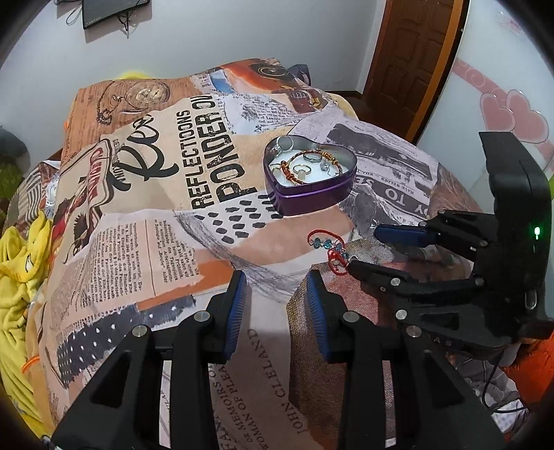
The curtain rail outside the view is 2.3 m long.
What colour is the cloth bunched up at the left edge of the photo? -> Yellow
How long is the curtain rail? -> The curtain rail is 2.3 m long.
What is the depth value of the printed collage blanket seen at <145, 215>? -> approximately 169 millimetres
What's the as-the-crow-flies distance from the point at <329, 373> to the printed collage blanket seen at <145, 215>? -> approximately 194 millimetres
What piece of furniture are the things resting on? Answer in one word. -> Bed
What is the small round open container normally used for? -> Holding small items
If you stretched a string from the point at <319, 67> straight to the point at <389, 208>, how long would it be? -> approximately 1841 millimetres
